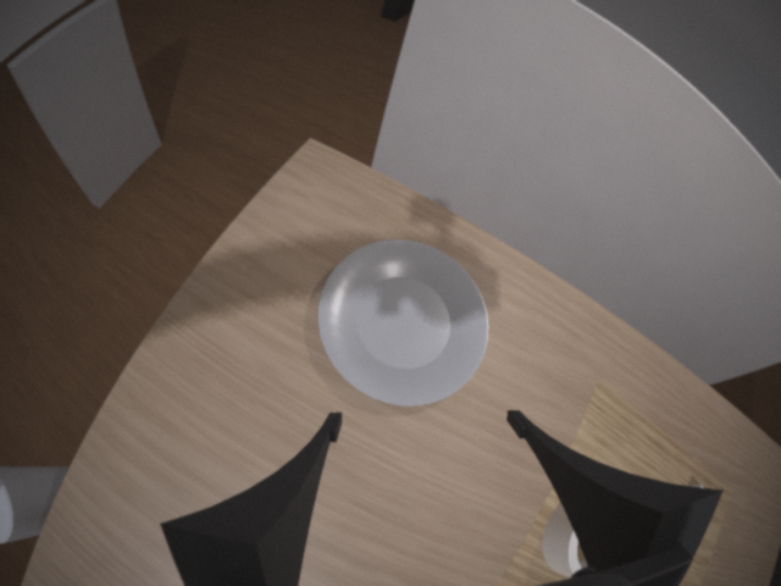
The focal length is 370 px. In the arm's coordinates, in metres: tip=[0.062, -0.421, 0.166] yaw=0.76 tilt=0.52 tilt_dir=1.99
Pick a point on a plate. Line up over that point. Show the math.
Plate: pixel (403, 322)
Where the gripper would land: (361, 431)
Error right in the picture ≈ 0.040 m
Error up in the picture ≈ 0.110 m
Picture right, in the arm's axes = (cos(yaw), sin(yaw)) = (cos(0.76), sin(0.76)) = (0.725, 0.689)
Picture up, in the arm's axes = (-sin(yaw), cos(yaw)) = (-0.689, 0.725)
Move = error right · picture right + error up · picture up = 0.040 · (0.725, 0.689) + 0.110 · (-0.689, 0.725) = (-0.047, 0.107) m
Target = tip + move = (0.062, -0.421) + (-0.047, 0.107) = (0.015, -0.314) m
Length of the move = √((-0.047)² + 0.107²) = 0.117 m
Lined up to begin with (within 0.02 m)? 0.117 ≥ 0.02, so no
